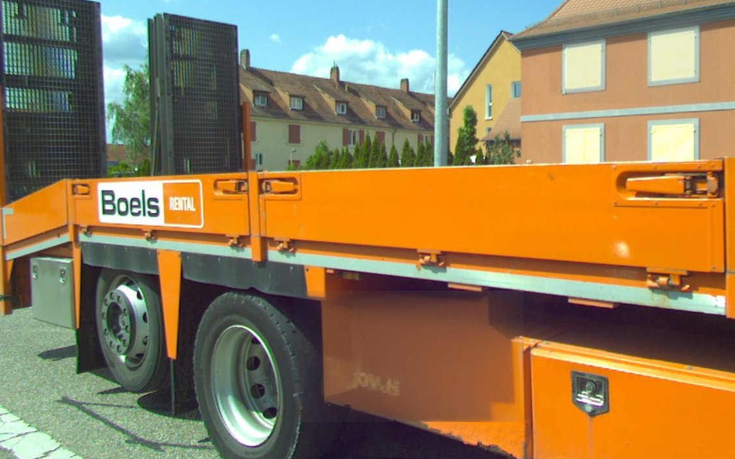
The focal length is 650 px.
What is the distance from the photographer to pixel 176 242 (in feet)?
12.3

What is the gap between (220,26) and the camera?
23.4 ft

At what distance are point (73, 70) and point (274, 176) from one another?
414 cm

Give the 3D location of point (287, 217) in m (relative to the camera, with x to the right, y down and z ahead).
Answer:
(-0.35, -0.06, 2.90)

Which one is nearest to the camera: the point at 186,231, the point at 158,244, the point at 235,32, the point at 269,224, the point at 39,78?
the point at 269,224

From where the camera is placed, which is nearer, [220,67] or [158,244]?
[158,244]

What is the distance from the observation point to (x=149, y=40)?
6.86 m

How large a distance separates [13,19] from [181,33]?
1.54 m

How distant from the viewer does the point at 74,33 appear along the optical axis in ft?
20.2

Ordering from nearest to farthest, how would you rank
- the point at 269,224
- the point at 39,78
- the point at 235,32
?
the point at 269,224, the point at 39,78, the point at 235,32

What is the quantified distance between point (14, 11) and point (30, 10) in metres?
0.16

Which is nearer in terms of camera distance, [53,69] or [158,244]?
[158,244]

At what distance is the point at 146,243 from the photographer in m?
4.10

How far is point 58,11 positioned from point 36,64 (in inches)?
20.5

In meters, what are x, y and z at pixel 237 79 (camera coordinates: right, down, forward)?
(-1.47, -1.66, 7.35)

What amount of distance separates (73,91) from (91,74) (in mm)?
240

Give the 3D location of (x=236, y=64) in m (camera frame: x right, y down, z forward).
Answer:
(-1.47, -1.82, 7.28)

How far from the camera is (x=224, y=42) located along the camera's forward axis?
7.17m

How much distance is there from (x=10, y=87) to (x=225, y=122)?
2.12 m

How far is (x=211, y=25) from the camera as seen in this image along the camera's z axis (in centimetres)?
703

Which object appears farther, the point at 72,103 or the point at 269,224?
the point at 72,103

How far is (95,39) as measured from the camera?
617 centimetres

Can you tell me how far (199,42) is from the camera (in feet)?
22.9
